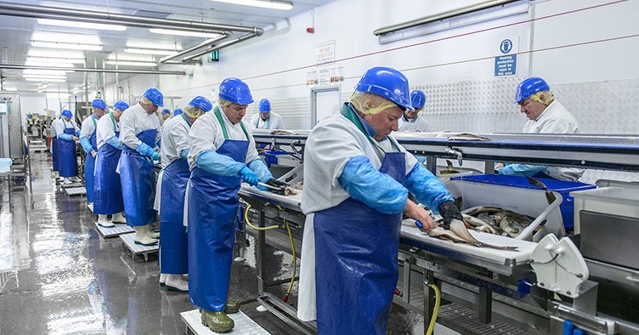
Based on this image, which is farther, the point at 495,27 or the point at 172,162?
the point at 495,27

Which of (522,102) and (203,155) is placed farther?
(522,102)

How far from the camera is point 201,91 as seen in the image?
1236 centimetres

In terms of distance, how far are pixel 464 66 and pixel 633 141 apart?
3.84m

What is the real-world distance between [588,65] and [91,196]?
7.00m

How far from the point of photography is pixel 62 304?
3.64 meters

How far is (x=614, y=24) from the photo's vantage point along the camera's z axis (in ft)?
13.2

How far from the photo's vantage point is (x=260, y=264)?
3418 millimetres

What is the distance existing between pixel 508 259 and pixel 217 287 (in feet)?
6.42

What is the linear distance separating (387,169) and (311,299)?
66 cm

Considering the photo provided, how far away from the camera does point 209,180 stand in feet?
9.38

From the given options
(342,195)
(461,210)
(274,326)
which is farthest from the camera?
(274,326)

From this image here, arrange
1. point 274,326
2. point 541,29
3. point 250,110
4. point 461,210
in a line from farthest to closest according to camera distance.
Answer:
1. point 250,110
2. point 541,29
3. point 274,326
4. point 461,210

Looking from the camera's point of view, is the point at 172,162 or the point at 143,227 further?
the point at 143,227

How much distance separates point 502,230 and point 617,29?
117 inches

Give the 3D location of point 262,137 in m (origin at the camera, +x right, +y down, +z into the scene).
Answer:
(-0.53, -0.28, 4.25)

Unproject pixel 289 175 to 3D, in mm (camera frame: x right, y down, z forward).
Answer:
(-242, 65, 3670)

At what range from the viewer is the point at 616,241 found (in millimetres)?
1464

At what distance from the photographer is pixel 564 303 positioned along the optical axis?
1.42m

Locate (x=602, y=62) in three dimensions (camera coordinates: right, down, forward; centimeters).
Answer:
(257, -95, 416)

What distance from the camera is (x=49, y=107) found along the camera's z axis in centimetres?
2952

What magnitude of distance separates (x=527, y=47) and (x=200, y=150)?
3.67 metres

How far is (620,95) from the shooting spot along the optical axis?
4.02 meters
